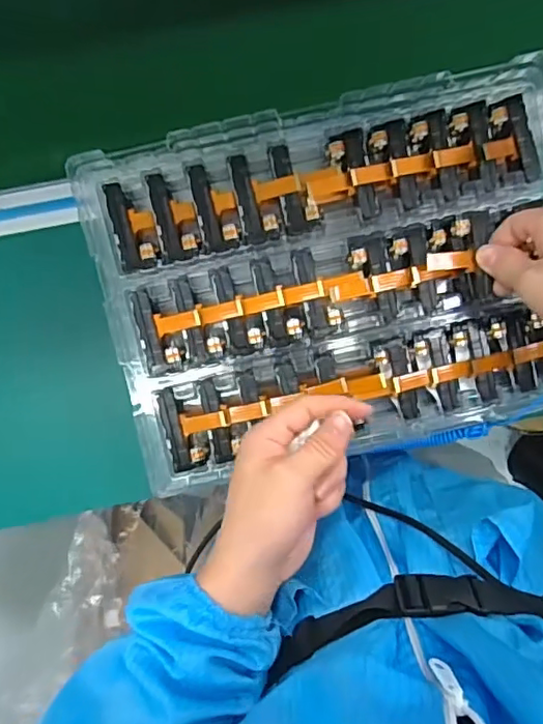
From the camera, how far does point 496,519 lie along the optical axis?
0.413 m

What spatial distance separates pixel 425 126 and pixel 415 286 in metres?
0.123

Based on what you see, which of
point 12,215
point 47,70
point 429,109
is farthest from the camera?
point 47,70

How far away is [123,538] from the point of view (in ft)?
3.411

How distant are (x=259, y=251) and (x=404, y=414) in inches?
7.12

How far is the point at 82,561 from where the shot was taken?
1076mm

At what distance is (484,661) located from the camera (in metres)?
0.288

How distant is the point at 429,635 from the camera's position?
0.348m

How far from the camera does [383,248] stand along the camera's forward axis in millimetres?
482

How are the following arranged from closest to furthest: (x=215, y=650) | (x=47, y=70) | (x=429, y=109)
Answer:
(x=215, y=650), (x=429, y=109), (x=47, y=70)

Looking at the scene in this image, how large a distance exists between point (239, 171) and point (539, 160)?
9.40 inches

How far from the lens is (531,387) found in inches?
19.51

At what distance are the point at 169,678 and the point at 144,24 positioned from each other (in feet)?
2.452

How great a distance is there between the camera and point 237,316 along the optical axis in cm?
48.4

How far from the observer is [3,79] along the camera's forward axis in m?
0.703

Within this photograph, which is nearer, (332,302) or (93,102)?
(332,302)

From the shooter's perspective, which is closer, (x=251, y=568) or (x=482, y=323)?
(x=251, y=568)

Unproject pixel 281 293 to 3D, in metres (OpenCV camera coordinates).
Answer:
(0.008, -0.054, 0.483)

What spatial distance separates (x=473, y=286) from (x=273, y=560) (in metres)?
0.267

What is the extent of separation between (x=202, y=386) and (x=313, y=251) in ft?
0.464

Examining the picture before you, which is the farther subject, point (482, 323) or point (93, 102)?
point (93, 102)

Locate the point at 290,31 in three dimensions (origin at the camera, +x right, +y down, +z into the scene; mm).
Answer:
(27, -436, 815)

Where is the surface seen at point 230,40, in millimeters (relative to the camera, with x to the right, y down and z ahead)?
(-53, -423, 815)
